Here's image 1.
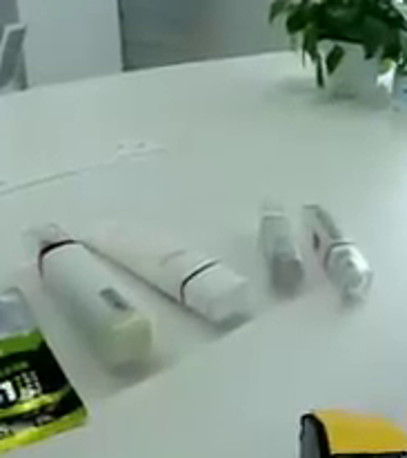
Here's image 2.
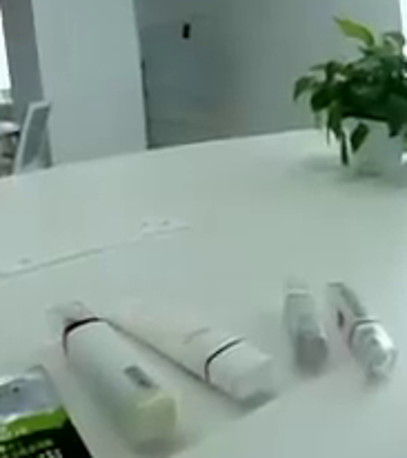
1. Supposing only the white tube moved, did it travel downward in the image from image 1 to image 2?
Yes
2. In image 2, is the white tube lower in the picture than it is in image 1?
Yes
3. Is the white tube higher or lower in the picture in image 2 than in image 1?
Lower
